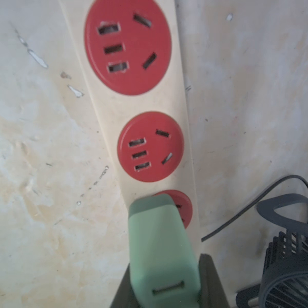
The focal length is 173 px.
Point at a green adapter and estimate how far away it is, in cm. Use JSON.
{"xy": [160, 245], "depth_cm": 7.0}
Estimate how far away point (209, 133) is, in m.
0.121
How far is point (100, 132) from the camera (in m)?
0.102
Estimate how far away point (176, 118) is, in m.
0.088
